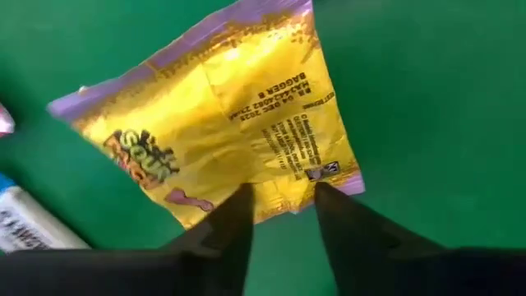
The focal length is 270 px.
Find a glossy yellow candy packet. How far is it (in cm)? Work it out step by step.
Location: (216, 118)
Endpoints: (105, 152), (332, 87)
Size in the image = √((332 - 105)² + (152 - 87)²) = 236 px
Actual size ≈ 7.9 cm
Distance = focal length · actual size / size in the image = 270 · 7.9 / 236 = 9.0 cm
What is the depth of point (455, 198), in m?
0.100
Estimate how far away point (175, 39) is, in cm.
8.2
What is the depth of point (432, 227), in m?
0.107
